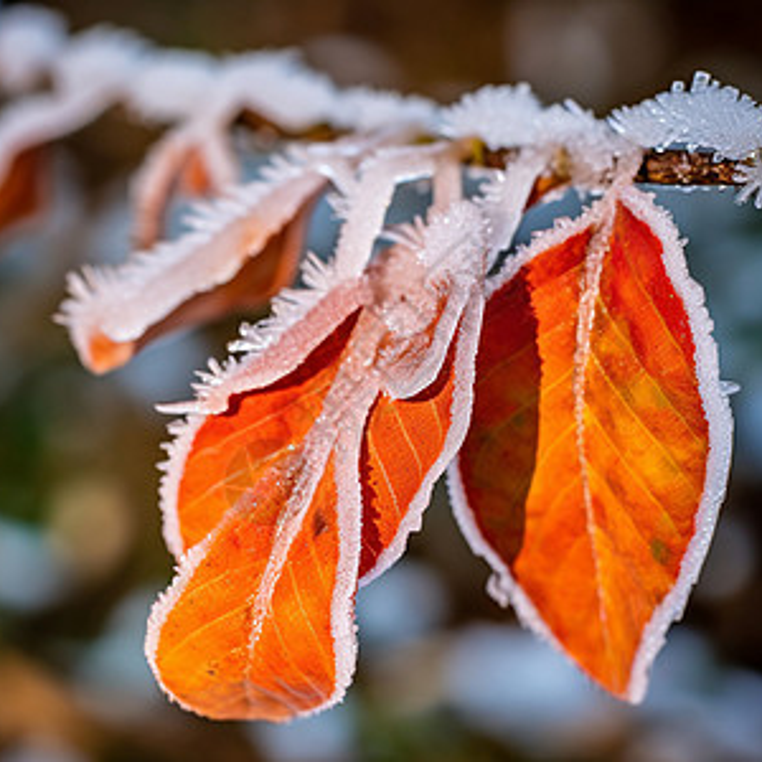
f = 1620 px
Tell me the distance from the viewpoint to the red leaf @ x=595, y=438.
I'd estimate 168 mm.
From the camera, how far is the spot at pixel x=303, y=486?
Maybe 164 mm.
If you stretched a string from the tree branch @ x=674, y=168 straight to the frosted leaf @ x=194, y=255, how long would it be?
Looks like 56 mm.
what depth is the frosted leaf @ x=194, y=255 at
It's 187 mm away.
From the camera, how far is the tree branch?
It's 170 mm away.
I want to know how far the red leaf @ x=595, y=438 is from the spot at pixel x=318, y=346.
My estimate is 30 mm.
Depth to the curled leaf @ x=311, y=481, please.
Approximately 163 mm.
